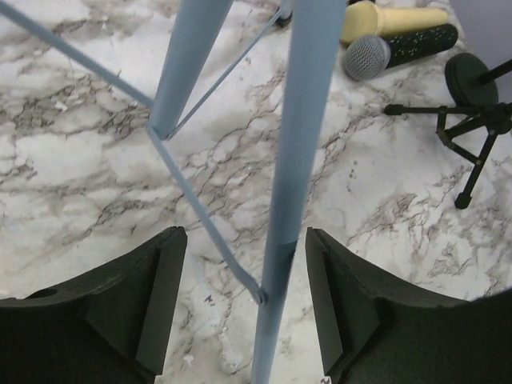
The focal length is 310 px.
Question: Suppose a hand presses on the camera-view right side of the small tripod at (493, 118) and shoves it sideways; will the small tripod at (493, 118) go away from the gripper or toward the gripper?
Answer: Toward the gripper

Question: Is it wrong to say the small tripod at (493, 118) isn't to the left of the black studio microphone at (372, 54)?
Answer: No

Question: Which way should the black studio microphone at (372, 54) slide to get farther from the centre of the photo, left or right?
Answer: Right

Question: Which is nearer to bumping into the bottom border of the picture: the small tripod at (493, 118) or the black studio microphone at (372, 54)?
Answer: The small tripod

